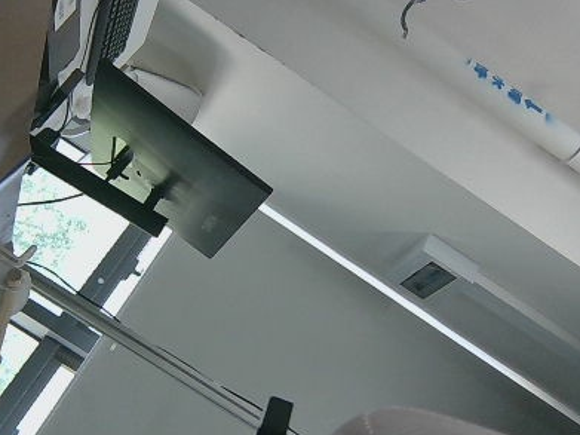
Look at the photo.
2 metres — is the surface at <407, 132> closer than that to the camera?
No.
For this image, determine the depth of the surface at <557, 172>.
As far as I can tell, the surface at <557, 172> is 2.62 metres from the camera.
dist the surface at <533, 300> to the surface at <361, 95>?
The direct distance between the surface at <533, 300> and the surface at <361, 95> works out to 1.08 metres.
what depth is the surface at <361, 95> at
In this image, the depth of the surface at <361, 95> is roughly 2.43 metres.
